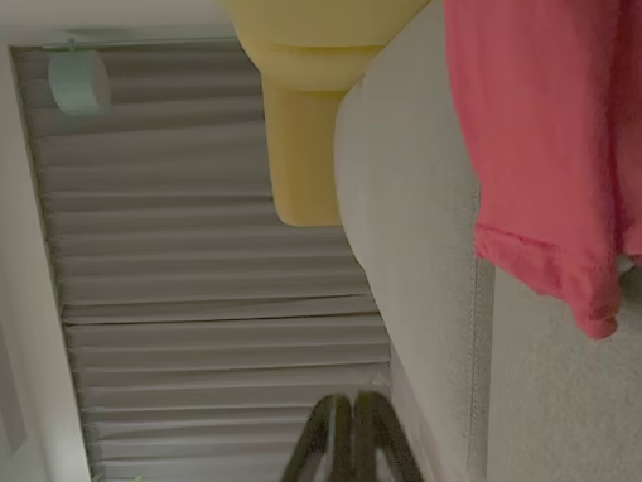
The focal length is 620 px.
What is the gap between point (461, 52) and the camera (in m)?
0.283

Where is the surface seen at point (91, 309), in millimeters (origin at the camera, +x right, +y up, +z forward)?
(-1418, -428, 3890)

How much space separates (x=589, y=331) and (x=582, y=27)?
9.1 centimetres

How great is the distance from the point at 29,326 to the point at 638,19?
4.152 meters

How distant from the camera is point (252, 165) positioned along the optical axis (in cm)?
375.1

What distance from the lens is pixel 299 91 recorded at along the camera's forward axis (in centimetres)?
277.9

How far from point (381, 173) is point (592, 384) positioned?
0.861 metres

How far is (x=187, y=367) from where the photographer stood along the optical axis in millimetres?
3949

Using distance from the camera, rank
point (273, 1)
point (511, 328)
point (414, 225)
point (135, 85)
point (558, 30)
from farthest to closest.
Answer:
point (135, 85) → point (273, 1) → point (414, 225) → point (511, 328) → point (558, 30)

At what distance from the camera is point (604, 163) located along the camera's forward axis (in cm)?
18.1

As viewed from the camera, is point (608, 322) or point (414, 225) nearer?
point (608, 322)

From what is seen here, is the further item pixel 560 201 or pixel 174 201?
pixel 174 201

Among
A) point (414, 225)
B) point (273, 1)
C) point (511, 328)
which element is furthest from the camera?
point (273, 1)

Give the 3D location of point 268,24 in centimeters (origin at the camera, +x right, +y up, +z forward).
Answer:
(-9.9, 40.4, 128.7)

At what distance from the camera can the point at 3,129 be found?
365.4cm

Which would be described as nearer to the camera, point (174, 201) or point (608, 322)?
point (608, 322)

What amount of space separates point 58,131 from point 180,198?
2.488ft

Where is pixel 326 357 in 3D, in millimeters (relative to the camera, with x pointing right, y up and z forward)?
(32, -745, 3939)

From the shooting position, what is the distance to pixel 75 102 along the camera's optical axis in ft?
10.416

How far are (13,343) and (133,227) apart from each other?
1.050 metres

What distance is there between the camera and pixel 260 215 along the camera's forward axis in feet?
12.465

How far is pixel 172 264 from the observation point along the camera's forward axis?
12.604 ft

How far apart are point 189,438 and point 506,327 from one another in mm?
4014
